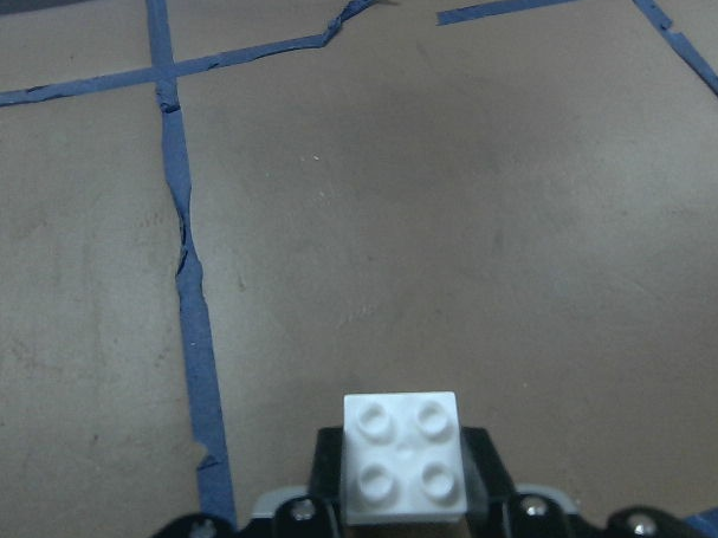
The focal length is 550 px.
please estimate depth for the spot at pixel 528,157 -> 8.9 in.
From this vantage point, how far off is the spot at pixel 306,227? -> 8.4 in.
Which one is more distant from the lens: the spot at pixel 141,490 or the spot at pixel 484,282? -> The spot at pixel 484,282.
